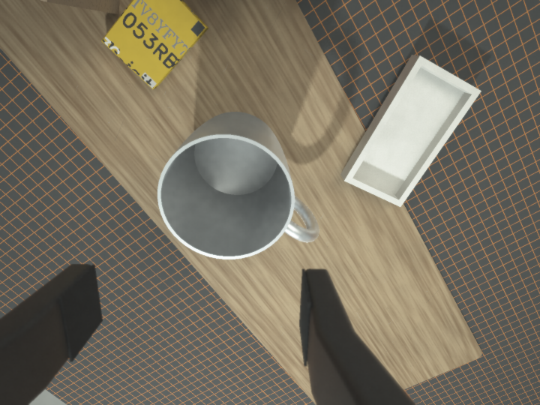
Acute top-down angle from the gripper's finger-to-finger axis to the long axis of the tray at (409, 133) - 65°
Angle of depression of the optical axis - 65°
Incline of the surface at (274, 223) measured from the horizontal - 89°
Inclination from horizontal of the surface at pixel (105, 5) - 90°
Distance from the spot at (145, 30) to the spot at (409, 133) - 226mm
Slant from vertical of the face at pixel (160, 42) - 90°
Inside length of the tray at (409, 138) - 101mm
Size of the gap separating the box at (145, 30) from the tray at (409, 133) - 152mm
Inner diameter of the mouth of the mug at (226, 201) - 82mm
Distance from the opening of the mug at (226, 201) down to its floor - 95mm
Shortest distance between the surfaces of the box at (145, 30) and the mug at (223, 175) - 45mm
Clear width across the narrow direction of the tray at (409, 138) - 49mm
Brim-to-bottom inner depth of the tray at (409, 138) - 11mm
